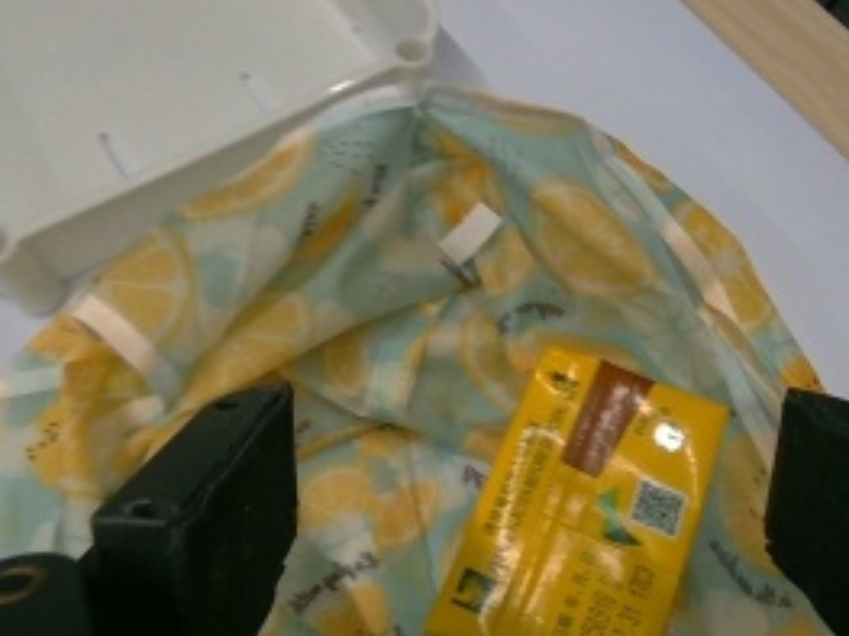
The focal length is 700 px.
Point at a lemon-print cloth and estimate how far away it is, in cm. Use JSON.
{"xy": [395, 311], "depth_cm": 23.6}
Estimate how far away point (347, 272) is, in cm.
21.7
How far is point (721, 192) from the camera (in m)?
0.301
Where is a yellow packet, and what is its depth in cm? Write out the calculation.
Location: (582, 521)
Edge pixels: (487, 488), (681, 566)
Apparent size = √((681 − 487)² + (566 − 488)²) = 209 px
Actual size ≈ 3.9 cm
Distance = focal length × actual size / apparent size = 700 × 3.9 / 209 = 13.1 cm
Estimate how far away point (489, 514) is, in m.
0.132
